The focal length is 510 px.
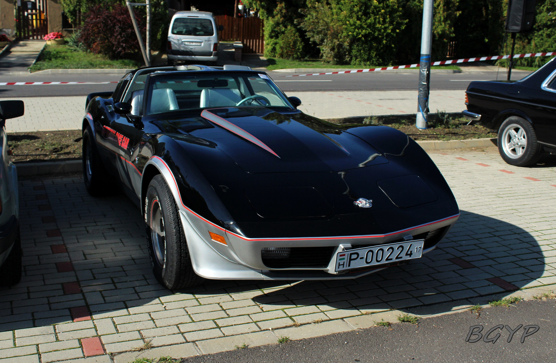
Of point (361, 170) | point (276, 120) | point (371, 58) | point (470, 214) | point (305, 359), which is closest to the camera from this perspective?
point (305, 359)

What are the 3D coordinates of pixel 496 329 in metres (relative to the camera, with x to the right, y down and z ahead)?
(1.34, 0.91, 3.12)

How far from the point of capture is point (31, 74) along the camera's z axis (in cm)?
1806

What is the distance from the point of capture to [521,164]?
23.8 ft

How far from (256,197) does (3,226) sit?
152 centimetres

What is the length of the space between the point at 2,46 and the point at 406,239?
25.4 m

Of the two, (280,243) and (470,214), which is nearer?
(280,243)

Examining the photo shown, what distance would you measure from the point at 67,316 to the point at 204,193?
1.16m

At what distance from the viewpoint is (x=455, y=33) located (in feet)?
100

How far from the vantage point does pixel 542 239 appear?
4578 millimetres

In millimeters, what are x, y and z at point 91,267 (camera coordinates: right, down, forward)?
(-1426, 662, 3877)

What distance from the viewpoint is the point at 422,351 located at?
2.88 metres

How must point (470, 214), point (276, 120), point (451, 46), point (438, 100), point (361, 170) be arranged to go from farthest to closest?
1. point (451, 46)
2. point (438, 100)
3. point (470, 214)
4. point (276, 120)
5. point (361, 170)

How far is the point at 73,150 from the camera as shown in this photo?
7.23m

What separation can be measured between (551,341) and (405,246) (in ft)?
3.30

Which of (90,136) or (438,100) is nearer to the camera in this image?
(90,136)

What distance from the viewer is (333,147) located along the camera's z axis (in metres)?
3.71

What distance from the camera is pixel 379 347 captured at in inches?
115

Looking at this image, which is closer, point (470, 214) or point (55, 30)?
point (470, 214)

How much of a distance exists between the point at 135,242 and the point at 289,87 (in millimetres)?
12170

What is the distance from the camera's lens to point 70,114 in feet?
32.9

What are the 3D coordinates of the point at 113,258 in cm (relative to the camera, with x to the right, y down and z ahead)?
(-133, 62, 407)

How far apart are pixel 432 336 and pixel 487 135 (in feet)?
23.0
